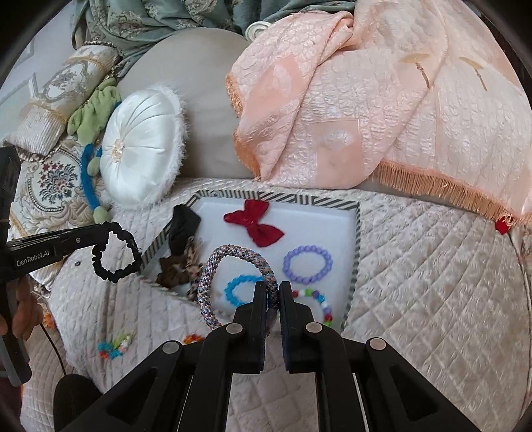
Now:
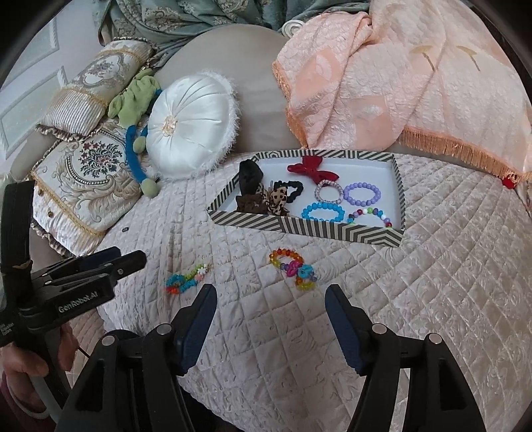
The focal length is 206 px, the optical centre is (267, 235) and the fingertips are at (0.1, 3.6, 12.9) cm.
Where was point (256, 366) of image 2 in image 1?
out of view
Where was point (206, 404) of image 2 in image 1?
out of view
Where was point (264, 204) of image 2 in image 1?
[186, 273]
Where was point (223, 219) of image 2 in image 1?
[148, 283]
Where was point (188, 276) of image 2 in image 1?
[115, 344]
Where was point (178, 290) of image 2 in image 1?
[109, 356]
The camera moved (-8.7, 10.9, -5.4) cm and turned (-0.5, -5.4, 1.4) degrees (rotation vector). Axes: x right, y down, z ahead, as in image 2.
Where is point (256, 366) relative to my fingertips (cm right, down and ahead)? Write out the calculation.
Same point in image 1: out of view, so can't triangulate
Estimated depth ~ 19.1 cm
Right of the camera ~ -1.3 cm
Down from the camera ~ 14.2 cm
From the fingertips = (right, down, depth) - fingertips = (-1.3, 14.2, 19.1) - (0.1, 3.6, 12.9) = (-1.4, 10.6, 6.2) cm
Would the fingertips close on that exact spot? no
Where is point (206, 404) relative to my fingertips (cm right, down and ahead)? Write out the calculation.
Same point in image 1: out of view, so can't triangulate
Estimated depth ~ 17.2 cm
Right of the camera ~ -7.1 cm
Down from the camera ~ 19.7 cm
From the fingertips = (right, down, depth) - fingertips = (-7.1, 19.7, 17.2) - (0.1, 3.6, 12.9) = (-7.2, 16.1, 4.3) cm
Would the fingertips close on that exact spot? no
